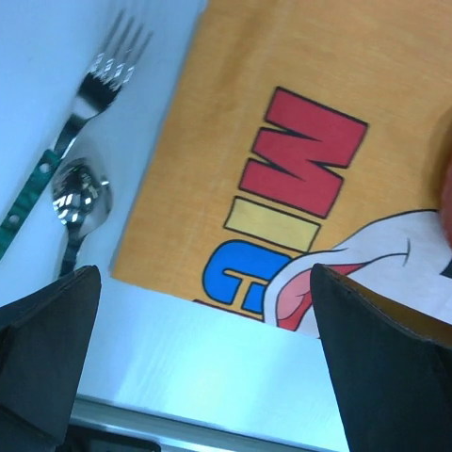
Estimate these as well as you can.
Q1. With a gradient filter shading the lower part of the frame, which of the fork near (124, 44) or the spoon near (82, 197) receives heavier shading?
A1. The spoon

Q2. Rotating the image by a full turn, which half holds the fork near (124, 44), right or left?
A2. Left

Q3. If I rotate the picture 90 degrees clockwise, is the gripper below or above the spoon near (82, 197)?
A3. Below

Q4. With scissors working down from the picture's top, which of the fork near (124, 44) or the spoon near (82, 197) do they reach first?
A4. The fork

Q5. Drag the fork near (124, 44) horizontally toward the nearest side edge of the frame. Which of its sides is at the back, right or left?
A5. Right

